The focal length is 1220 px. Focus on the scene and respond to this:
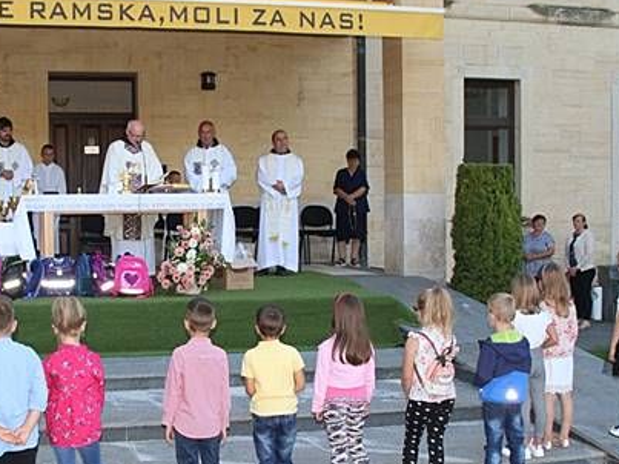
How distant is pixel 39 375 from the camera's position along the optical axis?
22.2 ft

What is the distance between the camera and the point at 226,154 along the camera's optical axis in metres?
15.4

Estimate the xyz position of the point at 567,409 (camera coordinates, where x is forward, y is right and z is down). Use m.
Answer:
(9.34, 1.95, 1.35)

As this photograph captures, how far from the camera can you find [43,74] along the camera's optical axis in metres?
17.0

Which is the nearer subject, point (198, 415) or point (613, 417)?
point (198, 415)

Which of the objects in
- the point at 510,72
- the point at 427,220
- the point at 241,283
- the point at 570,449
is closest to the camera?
the point at 570,449

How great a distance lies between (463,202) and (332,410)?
661cm

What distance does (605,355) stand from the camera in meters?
14.5

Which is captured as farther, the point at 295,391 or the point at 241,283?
the point at 241,283

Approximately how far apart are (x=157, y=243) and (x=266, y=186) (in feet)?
6.83

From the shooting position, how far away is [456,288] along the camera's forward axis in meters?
14.2

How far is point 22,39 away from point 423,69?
5678 mm

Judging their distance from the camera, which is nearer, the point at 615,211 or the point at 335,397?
the point at 335,397

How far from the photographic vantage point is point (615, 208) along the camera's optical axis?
20.0 meters

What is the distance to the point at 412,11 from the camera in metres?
14.3

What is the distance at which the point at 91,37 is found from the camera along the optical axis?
17153 millimetres

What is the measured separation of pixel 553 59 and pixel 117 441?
12214mm

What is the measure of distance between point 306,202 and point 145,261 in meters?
5.26

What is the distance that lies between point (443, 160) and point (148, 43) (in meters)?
4.78

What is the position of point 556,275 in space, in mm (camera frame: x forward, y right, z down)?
(9442, 1883, 337)

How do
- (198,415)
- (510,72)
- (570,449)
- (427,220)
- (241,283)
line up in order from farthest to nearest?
1. (510,72)
2. (427,220)
3. (241,283)
4. (570,449)
5. (198,415)

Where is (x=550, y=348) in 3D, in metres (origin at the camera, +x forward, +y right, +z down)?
(9.26, 1.81, 0.87)

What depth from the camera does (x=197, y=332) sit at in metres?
7.30
